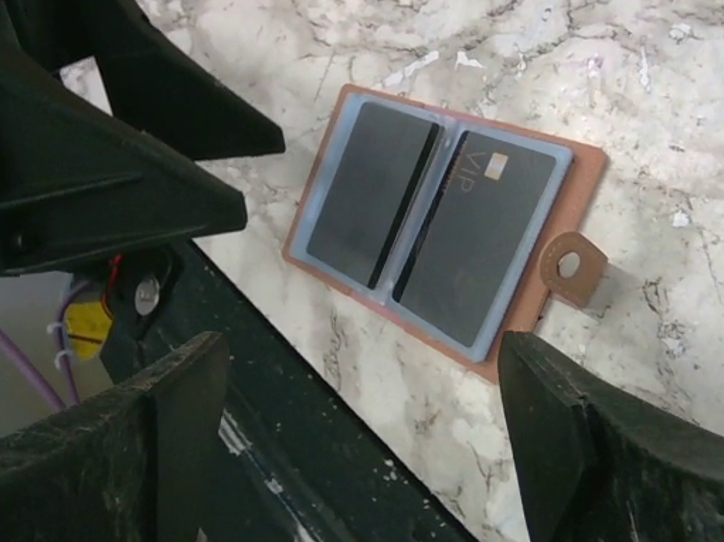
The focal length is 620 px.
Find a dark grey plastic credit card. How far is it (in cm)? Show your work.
Position in the image: (390, 143)
Opposite edges: (338, 270), (402, 113)
Span in the image = sqrt((402 - 338)^2 + (270 - 113)^2) = 170 px
True span: about 8.5 cm
Depth = focal length * true span / span in the image = 620 * 8.5 / 170 = 31.0 cm
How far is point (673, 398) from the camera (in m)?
0.21
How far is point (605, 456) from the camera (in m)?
0.08
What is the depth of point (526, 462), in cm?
12.1
